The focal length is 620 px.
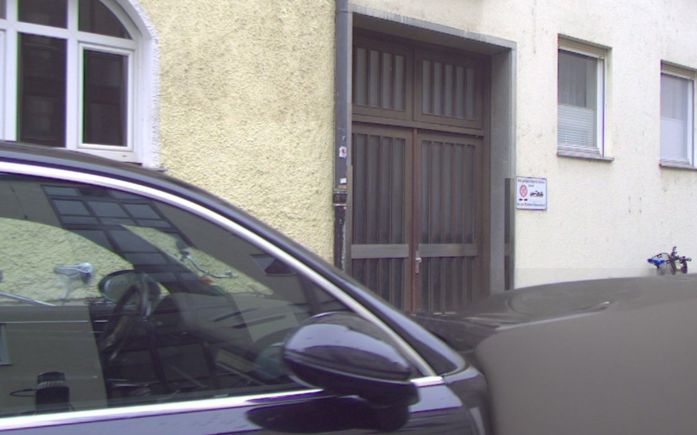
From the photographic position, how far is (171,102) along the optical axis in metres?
5.31

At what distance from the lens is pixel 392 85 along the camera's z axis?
23.8ft

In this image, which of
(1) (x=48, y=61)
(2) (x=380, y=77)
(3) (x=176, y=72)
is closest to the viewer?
(3) (x=176, y=72)

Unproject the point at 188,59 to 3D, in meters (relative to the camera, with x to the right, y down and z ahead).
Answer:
(-1.43, -1.35, 5.42)

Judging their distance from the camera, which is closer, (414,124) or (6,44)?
(6,44)

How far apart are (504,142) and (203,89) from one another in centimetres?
398

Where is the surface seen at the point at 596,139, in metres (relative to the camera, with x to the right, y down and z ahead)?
(3.51, -1.07, 9.14)

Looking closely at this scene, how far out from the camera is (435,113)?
7721 mm

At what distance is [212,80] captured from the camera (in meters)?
5.54

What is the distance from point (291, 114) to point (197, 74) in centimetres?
100

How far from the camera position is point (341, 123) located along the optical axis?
6368mm

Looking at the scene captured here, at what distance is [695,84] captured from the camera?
10526 mm

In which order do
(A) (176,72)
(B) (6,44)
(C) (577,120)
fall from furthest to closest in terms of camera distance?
1. (C) (577,120)
2. (A) (176,72)
3. (B) (6,44)

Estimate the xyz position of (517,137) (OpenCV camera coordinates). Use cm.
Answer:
(211, -97, 798)

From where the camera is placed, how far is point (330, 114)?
20.6 ft

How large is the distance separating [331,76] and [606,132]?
4752 mm

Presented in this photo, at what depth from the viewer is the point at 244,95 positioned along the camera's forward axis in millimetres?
5720

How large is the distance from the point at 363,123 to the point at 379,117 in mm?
250

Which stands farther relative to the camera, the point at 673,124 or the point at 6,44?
the point at 673,124

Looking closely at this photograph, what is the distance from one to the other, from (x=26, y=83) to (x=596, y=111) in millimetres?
8917

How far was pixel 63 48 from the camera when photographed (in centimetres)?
501

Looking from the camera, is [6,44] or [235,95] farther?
[235,95]

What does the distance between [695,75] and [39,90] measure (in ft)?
35.4
